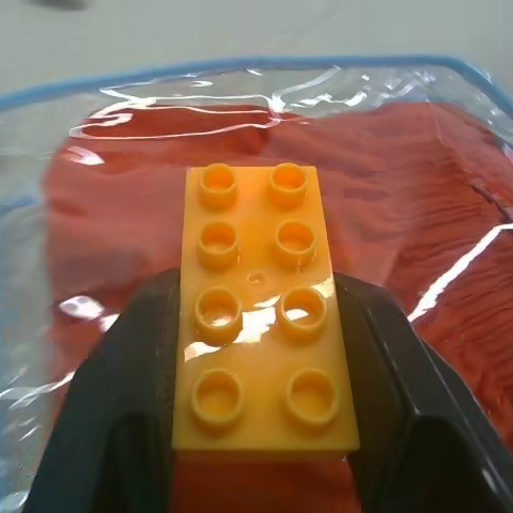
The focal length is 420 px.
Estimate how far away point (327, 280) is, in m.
0.087
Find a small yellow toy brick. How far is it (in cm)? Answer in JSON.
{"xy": [260, 353], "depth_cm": 7.8}
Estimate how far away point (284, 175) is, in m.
0.099
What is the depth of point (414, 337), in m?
0.067
